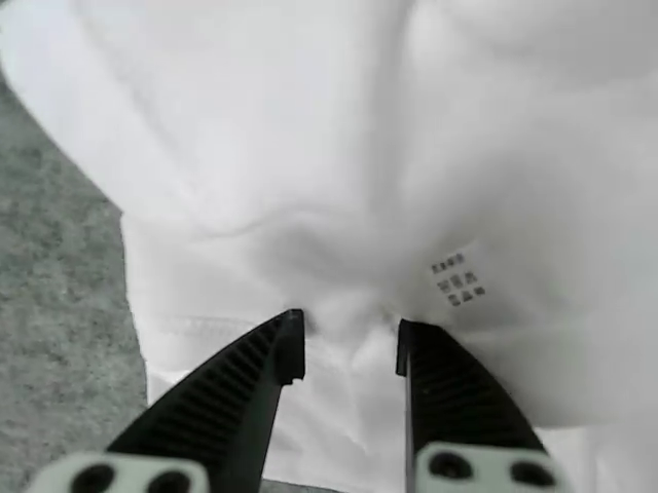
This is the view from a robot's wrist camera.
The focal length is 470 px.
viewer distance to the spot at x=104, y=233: 11.7cm
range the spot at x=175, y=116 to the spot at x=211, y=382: 5.8cm
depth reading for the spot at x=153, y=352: 13.2cm
